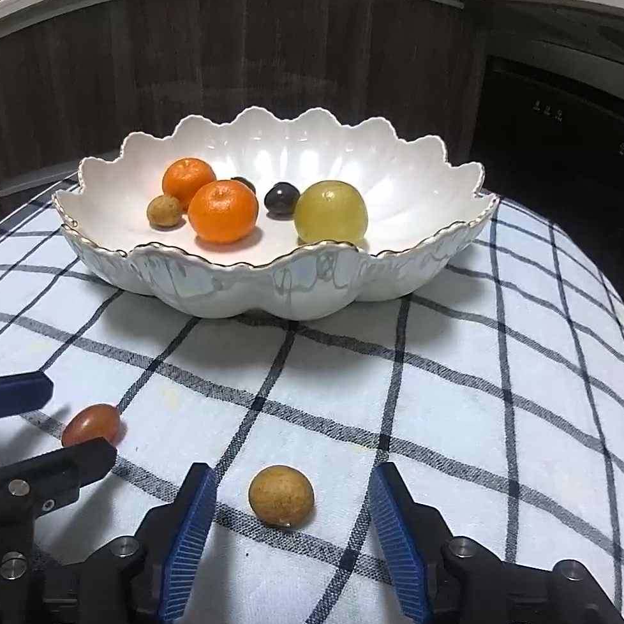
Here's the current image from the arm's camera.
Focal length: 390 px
> Tell me how wide the brown fruit is. Reply in plain English.
Something like 2.3 cm.
> what is distance of the brown fruit to the camera
Reply in plain English.
Depth: 12.8 cm.
